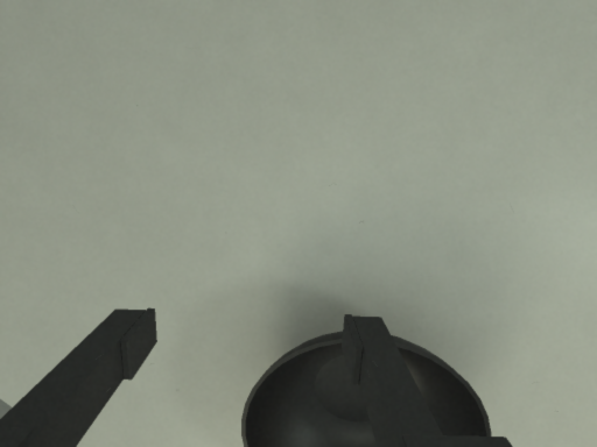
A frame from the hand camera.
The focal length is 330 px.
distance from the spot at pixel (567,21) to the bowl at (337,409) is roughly 316 millimeters
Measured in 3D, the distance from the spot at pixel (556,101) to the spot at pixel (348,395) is 260 millimeters.
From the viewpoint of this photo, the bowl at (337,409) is 284 millimeters away.
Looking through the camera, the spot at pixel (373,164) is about 225 millimeters away.
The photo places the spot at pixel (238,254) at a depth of 255 millimeters.
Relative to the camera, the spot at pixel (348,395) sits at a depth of 278 millimeters.
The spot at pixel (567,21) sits 191 millimeters from the camera.
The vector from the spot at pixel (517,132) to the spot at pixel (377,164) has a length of 89 millimeters.
